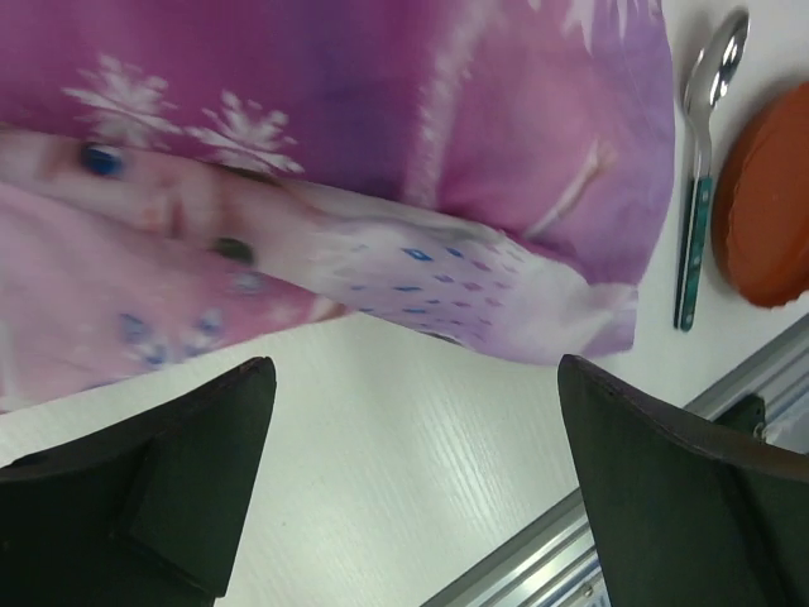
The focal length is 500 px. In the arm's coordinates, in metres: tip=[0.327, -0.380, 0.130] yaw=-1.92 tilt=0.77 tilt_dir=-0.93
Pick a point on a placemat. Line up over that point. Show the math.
Placemat: pixel (381, 152)
Going straight down, the gripper lands at: (325, 304)
Error right in the picture ~ 0.031 m
Error up in the picture ~ 0.068 m
Picture right, in the arm's axes = (cos(yaw), sin(yaw)) = (cos(-1.92), sin(-1.92)) = (-0.342, -0.940)
Picture up, in the arm's axes = (-sin(yaw), cos(yaw)) = (0.940, -0.342)
Move = error right * picture right + error up * picture up = 0.031 * (-0.342, -0.940) + 0.068 * (0.940, -0.342) = (0.053, -0.052) m
Target = tip + move = (0.327, -0.380) + (0.053, -0.052) = (0.380, -0.432) m
Distance to move = sqrt(0.053**2 + (-0.052)**2) = 0.074 m
Lined up before moving (within 0.02 m)? 0.074 >= 0.02, so no
